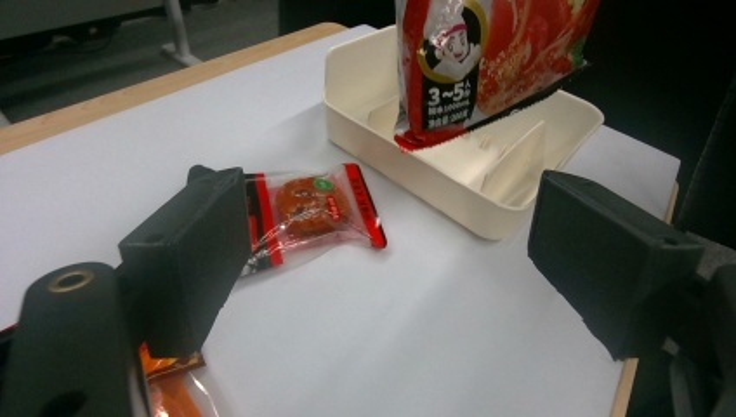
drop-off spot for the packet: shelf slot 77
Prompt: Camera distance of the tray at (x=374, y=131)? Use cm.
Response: 33.7 centimeters

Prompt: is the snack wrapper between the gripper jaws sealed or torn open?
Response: looks sealed

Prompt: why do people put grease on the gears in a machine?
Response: it cuts down friction so the gears run smoothly and wear out more slowly.

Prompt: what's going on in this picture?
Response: a robot gripper's dark jaws are over a white tabletop with some packaged food and a cream plastic container on it.

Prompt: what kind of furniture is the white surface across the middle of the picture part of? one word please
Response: table

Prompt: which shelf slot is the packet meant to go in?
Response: it should go in shelf slot 77.

